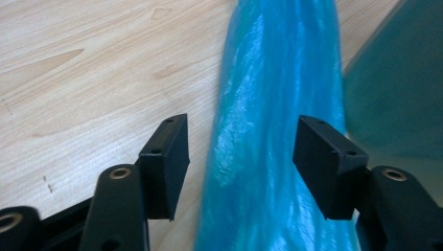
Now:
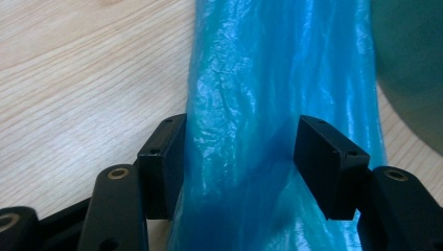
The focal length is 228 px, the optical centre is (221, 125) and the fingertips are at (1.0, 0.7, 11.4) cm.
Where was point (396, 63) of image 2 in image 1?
[360, 125]
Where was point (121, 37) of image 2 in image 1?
[168, 100]
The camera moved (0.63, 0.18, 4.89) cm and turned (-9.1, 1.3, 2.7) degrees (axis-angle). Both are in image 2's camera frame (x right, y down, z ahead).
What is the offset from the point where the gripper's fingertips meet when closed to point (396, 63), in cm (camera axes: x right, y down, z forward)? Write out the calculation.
In image 1: (360, 125)
Lens distortion: small
Without the rotation = (360, 125) rotated by (9.1, -1.3, -2.7) degrees = (354, 82)
Shift in x = 354 − 396 = -42 px
Pixels from centre = 354 − 221 = 133 px
Depth = (focal length × move right − pixels from centre × move ahead) / shift = (228 × 0.63 − 133 × 4.89) / (-42) = (143.64 − 650.37) / (-42) = -506.73 / (-42) = 12.1 cm
Right of the camera = (x − centre x) × depth / focal length = (396 − 221) × 12.1 / 228 = 9.3 cm
Down from the camera = (y − centre y) × depth / focal length = (63 − 125) × 12.1 / 228 = -3.3 cm
From the fingertips = (right, down, depth) − fingertips = (9.3, -3.3, 12.1) − (1.0, 0.7, 11.4) = (8.3, -4.0, 0.7) cm
Would the fingertips close on that exact spot? no
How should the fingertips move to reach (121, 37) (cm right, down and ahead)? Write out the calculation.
In image 1: (168, 100)
Lens distortion: small
Without the rotation = (168, 100) rotated by (9.1, -1.3, -2.7) degrees = (159, 65)
Shift in x = 159 − 121 = 38 px
Pixels from centre = 159 − 221 = -62 px
Depth = (focal length × move right − pixels from centre × move ahead) / shift = (228 × 0.63 − (-62) × 4.89) / 38 = (143.64 − (-303.18)) / 38 = 446.82 / 38 = 11.8 cm
Right of the camera = (x − centre x) × depth / focal length = (121 − 221) × 11.8 / 228 = -5.2 cm
Down from the camera = (y − centre y) × depth / focal length = (37 − 125) × 11.8 / 228 = -4.6 cm
From the fingertips = (right, down, depth) − fingertips = (-5.2, -4.6, 11.8) − (1.0, 0.7, 11.4) = (-6.2, -5.3, 0.4) cm
Would the fingertips close on that exact spot? no
